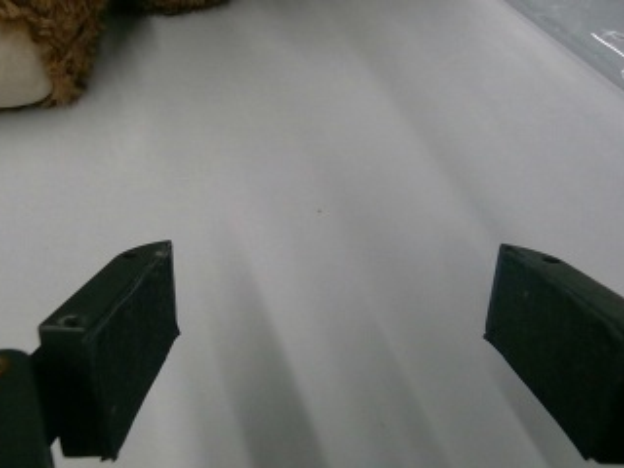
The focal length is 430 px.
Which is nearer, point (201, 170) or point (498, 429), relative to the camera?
point (498, 429)

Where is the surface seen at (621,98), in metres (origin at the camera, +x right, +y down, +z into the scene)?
(0.124, -0.055, 0.176)

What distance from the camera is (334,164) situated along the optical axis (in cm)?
17.0

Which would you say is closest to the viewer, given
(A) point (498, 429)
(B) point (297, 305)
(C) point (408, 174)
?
(A) point (498, 429)

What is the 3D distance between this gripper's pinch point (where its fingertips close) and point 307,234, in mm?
43

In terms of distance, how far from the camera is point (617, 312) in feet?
0.217

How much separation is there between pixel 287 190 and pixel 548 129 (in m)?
0.106

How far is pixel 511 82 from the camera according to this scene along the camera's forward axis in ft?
0.604

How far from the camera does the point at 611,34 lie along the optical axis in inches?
7.63

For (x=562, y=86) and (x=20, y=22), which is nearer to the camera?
(x=20, y=22)

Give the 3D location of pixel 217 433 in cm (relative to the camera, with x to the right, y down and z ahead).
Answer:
(-2.8, 5.9, 12.4)

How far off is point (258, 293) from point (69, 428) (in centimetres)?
8.3

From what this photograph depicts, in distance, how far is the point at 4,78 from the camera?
170 millimetres

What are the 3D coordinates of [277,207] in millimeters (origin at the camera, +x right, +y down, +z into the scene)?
(-13, -10, 161)

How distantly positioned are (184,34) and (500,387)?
21.1 cm

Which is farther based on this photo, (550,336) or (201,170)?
(201,170)

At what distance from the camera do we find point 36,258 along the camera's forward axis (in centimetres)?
15.4

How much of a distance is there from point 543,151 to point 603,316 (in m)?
0.119

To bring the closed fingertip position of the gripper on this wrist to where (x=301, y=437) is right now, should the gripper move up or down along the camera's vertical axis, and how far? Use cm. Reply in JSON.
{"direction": "down", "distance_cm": 5.3}

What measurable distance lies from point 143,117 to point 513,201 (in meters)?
0.158

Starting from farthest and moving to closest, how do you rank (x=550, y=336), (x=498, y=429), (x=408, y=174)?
(x=408, y=174) → (x=498, y=429) → (x=550, y=336)

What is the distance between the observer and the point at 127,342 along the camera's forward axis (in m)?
0.071

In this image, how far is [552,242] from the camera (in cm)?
14.8

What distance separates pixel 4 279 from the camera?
0.150m

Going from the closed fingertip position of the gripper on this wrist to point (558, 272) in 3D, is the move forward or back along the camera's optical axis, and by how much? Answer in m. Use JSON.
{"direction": "back", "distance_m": 0.037}

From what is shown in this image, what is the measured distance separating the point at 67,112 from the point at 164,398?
0.142 metres

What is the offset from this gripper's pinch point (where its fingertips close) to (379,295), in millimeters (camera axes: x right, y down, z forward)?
(19, 14, 30)
